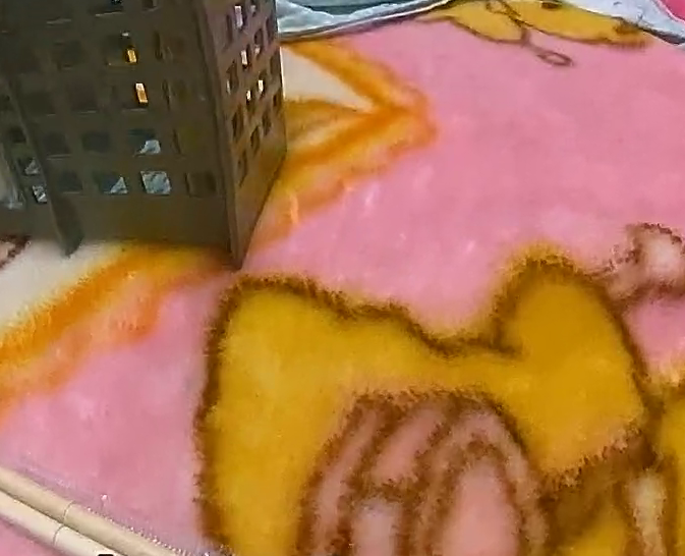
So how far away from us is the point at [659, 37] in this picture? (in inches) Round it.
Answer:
14 in.
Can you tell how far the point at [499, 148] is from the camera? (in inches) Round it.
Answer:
9 in.
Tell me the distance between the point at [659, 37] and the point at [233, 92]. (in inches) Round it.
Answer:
13 in.
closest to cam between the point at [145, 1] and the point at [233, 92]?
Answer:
The point at [145, 1].
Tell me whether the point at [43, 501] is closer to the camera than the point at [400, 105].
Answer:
Yes.
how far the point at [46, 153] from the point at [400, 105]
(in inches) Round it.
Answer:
6 in.
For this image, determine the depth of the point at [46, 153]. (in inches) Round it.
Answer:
7 in.
